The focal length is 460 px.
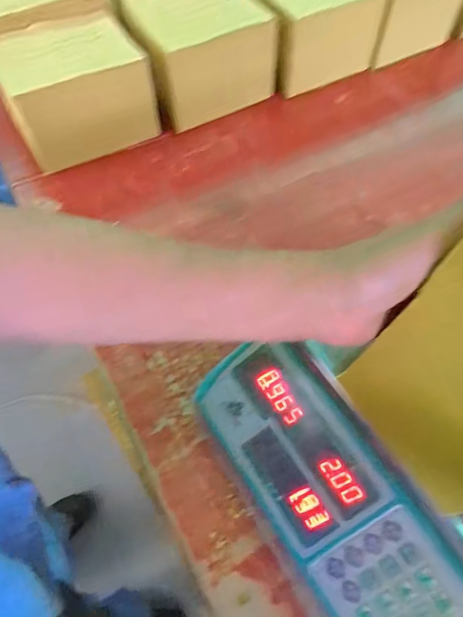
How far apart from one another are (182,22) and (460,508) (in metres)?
0.675

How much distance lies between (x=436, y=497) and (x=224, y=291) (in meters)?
0.206

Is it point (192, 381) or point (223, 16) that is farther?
point (223, 16)

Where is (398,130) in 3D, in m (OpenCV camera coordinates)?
(0.250, -0.266, 0.706)

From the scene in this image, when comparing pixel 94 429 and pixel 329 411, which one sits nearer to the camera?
pixel 329 411

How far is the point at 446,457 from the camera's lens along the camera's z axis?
0.983 ft

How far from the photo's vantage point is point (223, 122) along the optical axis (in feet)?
2.133

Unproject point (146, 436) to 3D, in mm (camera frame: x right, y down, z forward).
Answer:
(-81, 122, 426)

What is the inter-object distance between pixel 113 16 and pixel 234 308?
1.623ft

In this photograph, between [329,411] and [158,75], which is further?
[158,75]

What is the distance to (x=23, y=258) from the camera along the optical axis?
26.3 centimetres

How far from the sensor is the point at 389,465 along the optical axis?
0.343 m

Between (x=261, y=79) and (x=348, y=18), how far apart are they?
0.140m

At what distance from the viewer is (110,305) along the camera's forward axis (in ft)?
0.877

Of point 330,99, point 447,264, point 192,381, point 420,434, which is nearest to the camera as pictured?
point 447,264

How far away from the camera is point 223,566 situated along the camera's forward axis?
371mm

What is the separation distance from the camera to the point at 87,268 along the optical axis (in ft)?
0.877

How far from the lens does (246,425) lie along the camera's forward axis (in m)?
0.386

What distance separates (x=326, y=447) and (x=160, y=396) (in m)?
0.168

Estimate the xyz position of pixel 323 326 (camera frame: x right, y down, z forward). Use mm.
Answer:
(57, 12, 287)

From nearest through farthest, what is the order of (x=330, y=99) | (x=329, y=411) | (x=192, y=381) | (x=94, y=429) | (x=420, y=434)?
(x=420, y=434) < (x=329, y=411) < (x=192, y=381) < (x=330, y=99) < (x=94, y=429)

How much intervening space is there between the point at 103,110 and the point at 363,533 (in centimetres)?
55.2

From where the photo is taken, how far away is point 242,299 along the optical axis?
0.275 m
